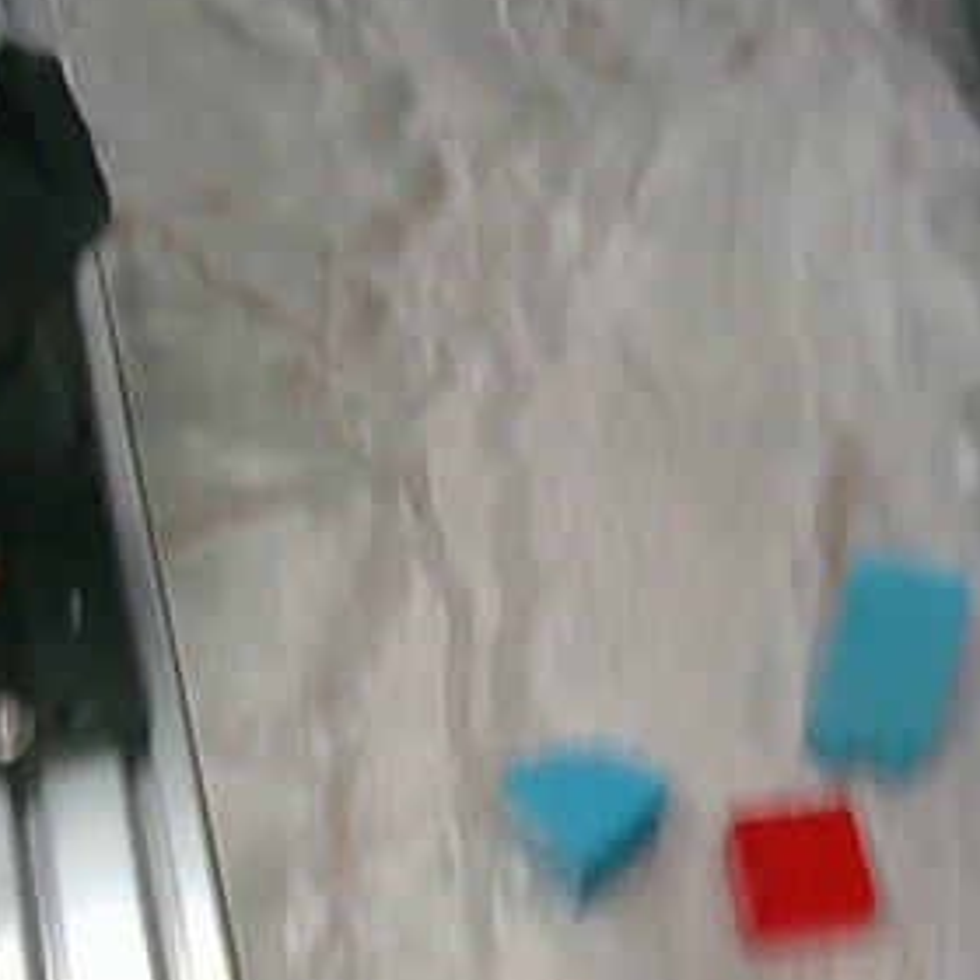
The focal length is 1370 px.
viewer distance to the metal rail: 34.9 cm
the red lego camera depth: 34.5 cm
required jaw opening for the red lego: 3.7 cm
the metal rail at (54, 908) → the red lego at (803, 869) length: 19.1 cm
